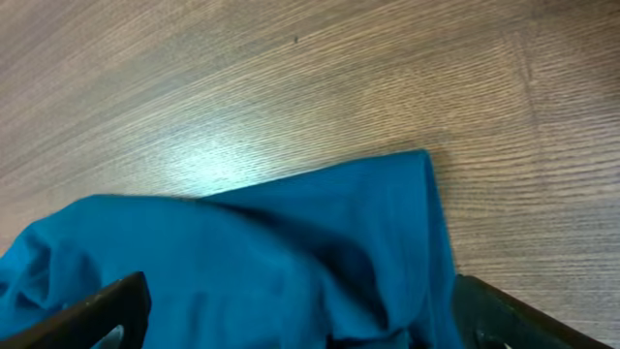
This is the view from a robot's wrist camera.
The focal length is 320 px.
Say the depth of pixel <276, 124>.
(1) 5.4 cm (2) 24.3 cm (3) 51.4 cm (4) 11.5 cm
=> 2
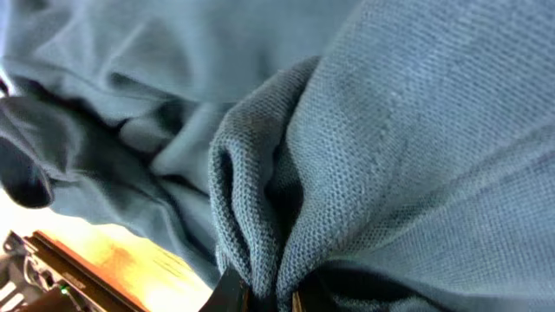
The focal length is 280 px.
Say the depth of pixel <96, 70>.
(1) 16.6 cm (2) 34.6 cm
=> 1
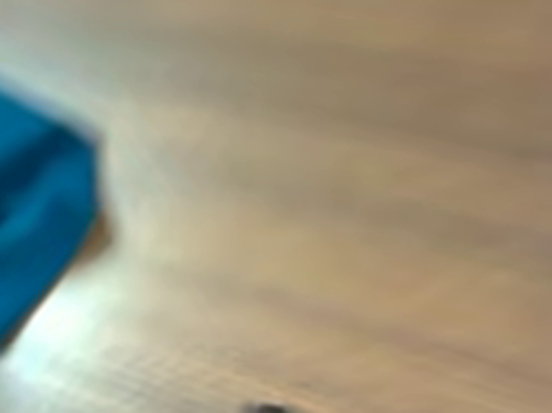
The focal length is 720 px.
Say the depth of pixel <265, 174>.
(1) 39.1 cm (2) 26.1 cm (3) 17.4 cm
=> 1
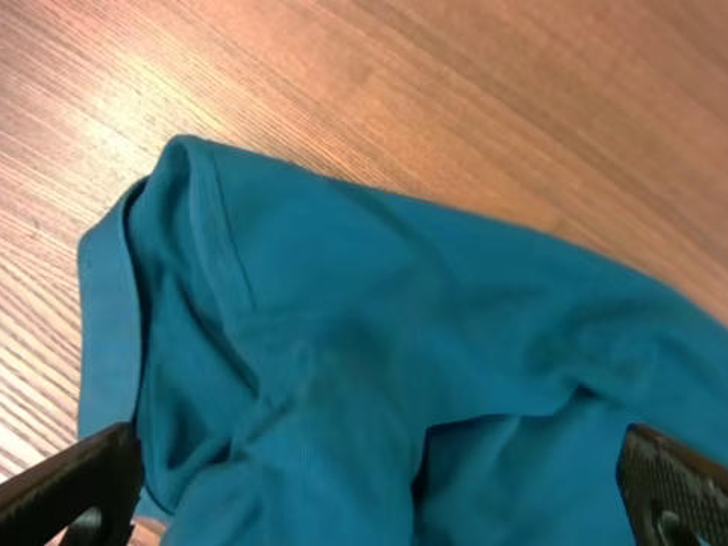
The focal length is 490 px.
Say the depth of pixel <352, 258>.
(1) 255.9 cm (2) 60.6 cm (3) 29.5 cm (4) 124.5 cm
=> 3
